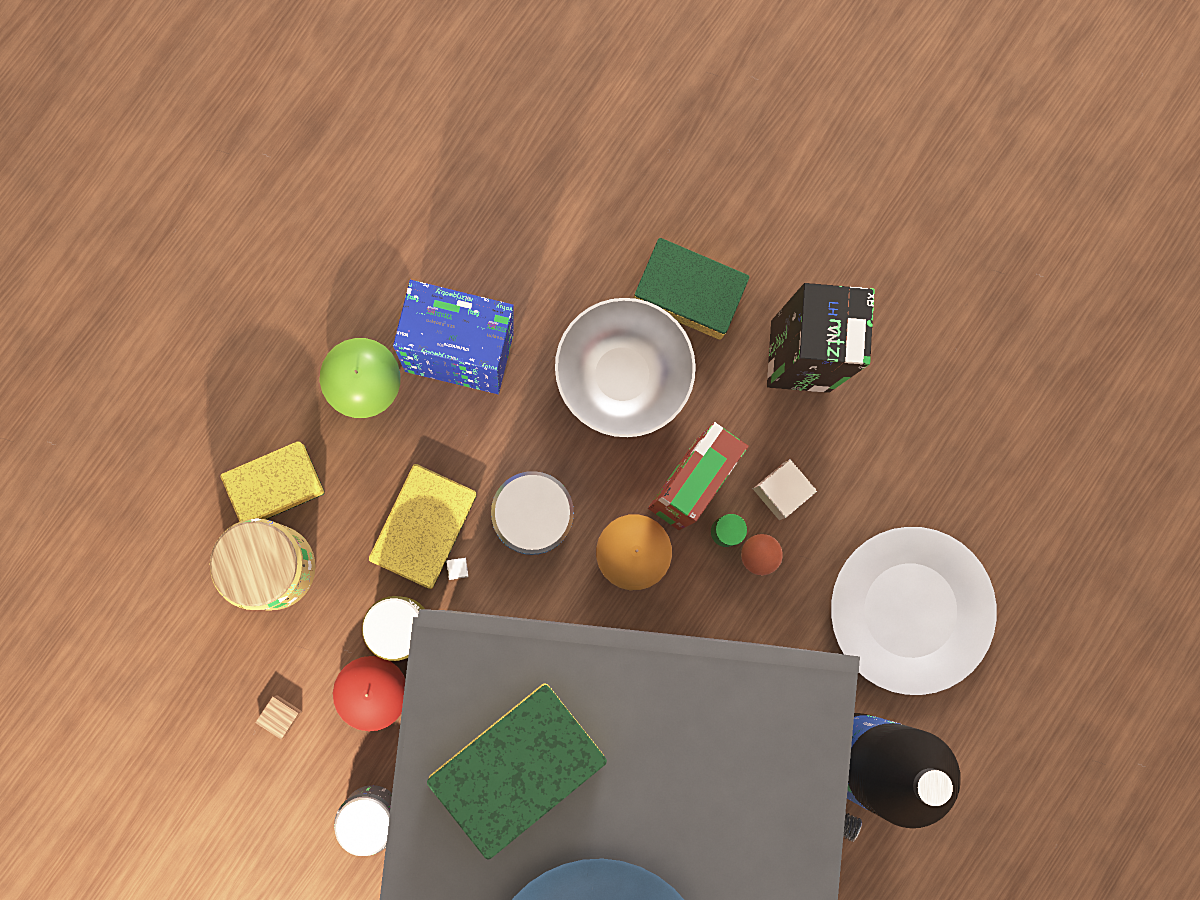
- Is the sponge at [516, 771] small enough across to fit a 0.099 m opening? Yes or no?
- Yes
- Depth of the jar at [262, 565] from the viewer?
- 1.53 m
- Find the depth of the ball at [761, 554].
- 1.64 m
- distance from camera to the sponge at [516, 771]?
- 1.10 m
